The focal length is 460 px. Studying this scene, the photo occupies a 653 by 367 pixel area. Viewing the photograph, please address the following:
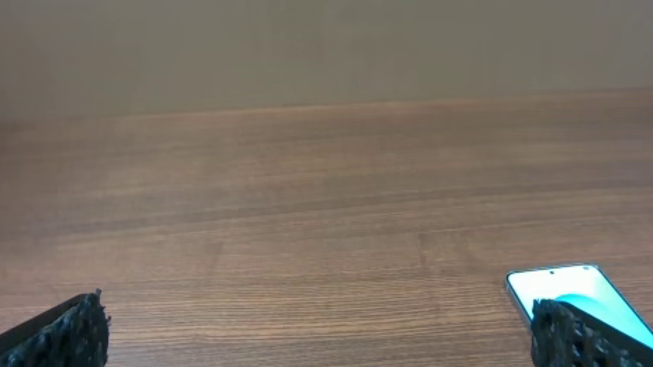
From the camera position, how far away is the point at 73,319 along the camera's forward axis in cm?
8.5

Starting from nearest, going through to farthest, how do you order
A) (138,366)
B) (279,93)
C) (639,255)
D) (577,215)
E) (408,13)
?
(138,366)
(639,255)
(577,215)
(408,13)
(279,93)

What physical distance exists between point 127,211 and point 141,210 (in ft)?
0.043

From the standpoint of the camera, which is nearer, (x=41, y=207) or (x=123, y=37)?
(x=41, y=207)

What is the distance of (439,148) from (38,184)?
43.5cm

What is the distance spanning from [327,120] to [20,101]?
1.382 feet

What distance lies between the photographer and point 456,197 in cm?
42.8

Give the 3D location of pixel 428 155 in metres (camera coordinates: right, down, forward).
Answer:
(0.111, -0.031, 0.497)

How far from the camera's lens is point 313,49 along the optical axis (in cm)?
58.3

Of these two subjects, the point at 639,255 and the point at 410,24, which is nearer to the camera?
the point at 639,255

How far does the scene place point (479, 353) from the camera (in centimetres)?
28.8

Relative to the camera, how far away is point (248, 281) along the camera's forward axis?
1.151 ft

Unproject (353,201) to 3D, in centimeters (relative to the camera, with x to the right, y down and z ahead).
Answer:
(2.6, 1.7, 43.0)

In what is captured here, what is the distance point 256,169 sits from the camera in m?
0.489

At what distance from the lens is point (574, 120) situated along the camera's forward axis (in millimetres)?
548

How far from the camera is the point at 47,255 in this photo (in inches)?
15.29

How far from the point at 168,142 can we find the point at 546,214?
16.54 inches

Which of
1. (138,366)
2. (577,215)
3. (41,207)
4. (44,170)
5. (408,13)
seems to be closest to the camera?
(138,366)

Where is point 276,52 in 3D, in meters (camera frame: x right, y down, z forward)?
(-0.065, -0.169, 0.583)

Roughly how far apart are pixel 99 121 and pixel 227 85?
0.605 ft

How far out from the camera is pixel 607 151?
1.587 ft

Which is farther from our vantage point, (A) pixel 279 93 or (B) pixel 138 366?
(A) pixel 279 93

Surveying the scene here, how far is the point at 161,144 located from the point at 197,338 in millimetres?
308
